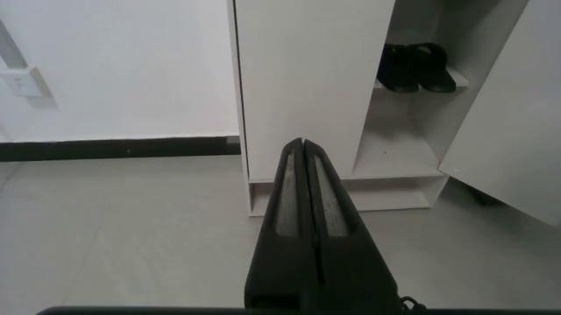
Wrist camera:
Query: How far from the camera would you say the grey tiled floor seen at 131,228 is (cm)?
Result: About 83.3 cm from the camera.
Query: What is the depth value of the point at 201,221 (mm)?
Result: Roughly 851 mm from the viewpoint.
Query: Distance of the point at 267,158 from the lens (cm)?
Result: The point at 267,158 sits about 69.6 cm away.
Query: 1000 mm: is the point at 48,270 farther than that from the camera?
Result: No.
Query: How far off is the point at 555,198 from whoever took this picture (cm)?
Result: Around 63.4 cm.
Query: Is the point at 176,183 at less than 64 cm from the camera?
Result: No.
